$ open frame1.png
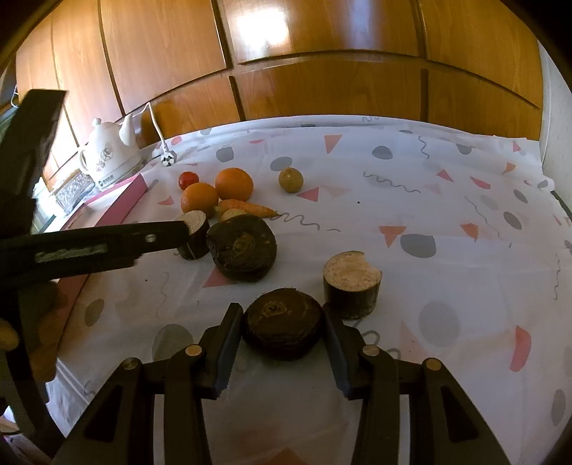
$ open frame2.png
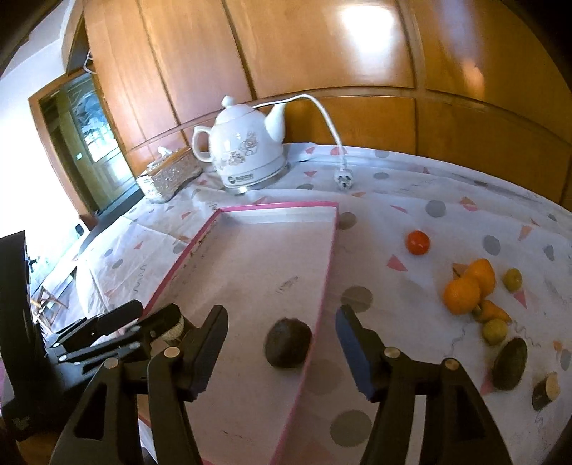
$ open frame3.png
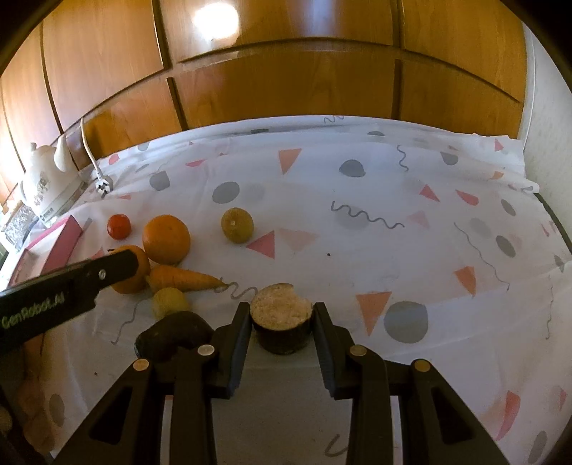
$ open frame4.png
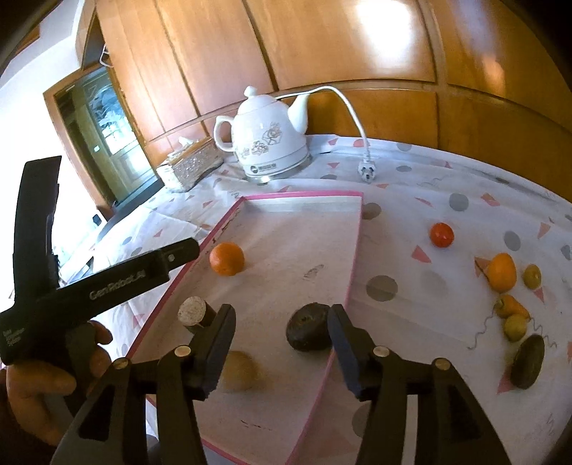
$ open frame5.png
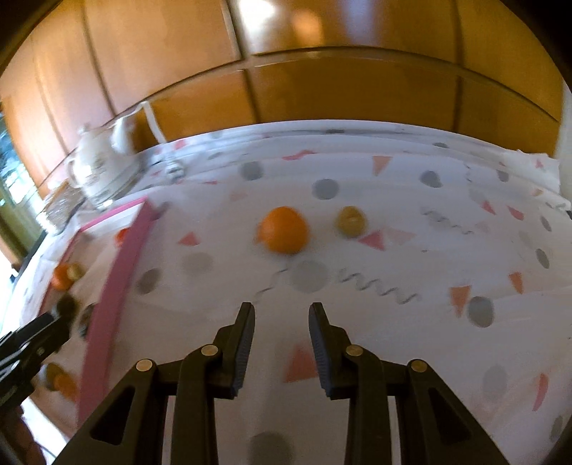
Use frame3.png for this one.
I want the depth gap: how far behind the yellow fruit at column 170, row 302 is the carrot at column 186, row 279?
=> 0.8 inches behind.
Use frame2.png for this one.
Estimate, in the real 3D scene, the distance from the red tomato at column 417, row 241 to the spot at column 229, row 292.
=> I get 8.5 inches.
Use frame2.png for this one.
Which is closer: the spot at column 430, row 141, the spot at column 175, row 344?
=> Pretty sure it's the spot at column 175, row 344.
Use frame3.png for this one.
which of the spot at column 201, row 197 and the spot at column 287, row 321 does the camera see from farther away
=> I'd go with the spot at column 201, row 197.
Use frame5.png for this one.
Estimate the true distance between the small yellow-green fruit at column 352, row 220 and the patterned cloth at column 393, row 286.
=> That's roughly 2.6 inches.
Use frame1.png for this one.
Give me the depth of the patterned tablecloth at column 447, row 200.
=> Estimated at 7.0 inches.
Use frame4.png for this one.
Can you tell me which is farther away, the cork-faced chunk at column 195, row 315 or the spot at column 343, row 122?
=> The more distant is the spot at column 343, row 122.
